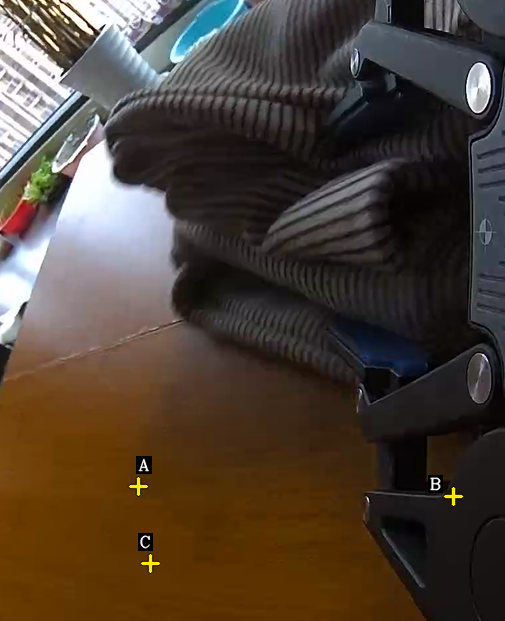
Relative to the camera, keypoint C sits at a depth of 19.3 centimeters.
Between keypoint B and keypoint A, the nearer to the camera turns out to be keypoint B.
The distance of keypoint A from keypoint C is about 4.0 centimeters.
